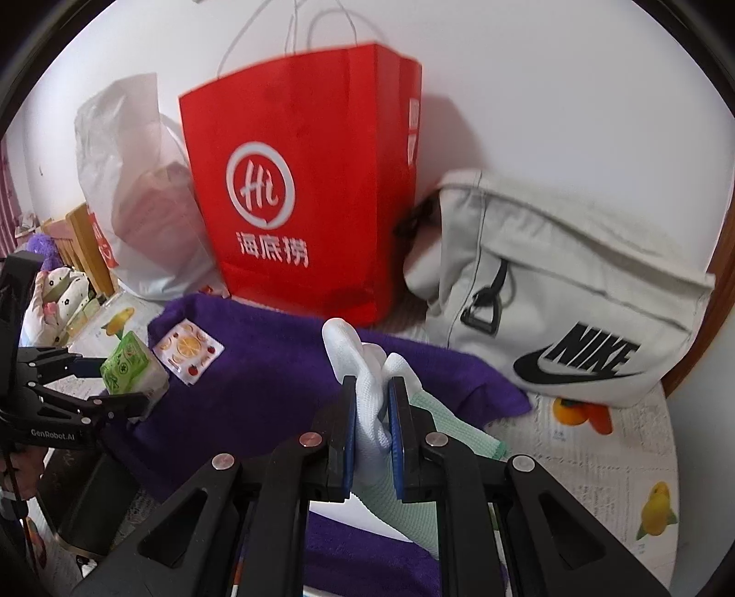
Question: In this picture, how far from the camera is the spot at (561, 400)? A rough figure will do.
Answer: It's about 9 inches away.

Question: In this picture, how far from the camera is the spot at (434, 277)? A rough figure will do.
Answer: It's about 10 inches away.

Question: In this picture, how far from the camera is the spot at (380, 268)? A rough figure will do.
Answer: It's about 10 inches away.

